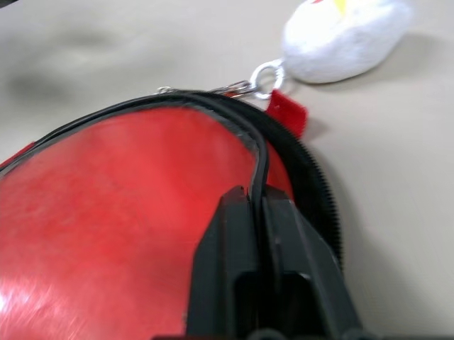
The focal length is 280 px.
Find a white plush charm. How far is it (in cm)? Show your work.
Position in the image: (336, 39)
Edges: (283, 41), (398, 41)
Apparent span = 398 - 283 = 115 px
Real span ≈ 6.2 cm
Depth = focal length · real span / apparent span = 280 · 6.2 / 115 = 15.1 cm
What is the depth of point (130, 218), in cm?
12.1
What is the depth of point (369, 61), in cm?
15.7
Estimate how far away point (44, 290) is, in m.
0.11
